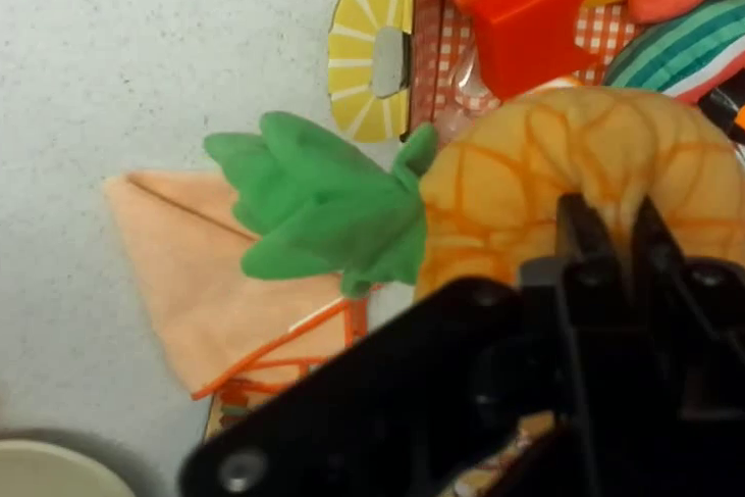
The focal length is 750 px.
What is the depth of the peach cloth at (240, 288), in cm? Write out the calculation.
Actual size ~ 12.5 cm
Opposite edges: (199, 172), (265, 359)
Size in pixels = sqrt((265 - 199)**2 + (359 - 172)**2) = 198 px
Distance = focal length * actual size / size in pixels = 750 * 12.5 / 198 = 47.3 cm
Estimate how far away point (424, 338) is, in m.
0.110
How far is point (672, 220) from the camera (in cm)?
16.0
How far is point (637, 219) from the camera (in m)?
0.154
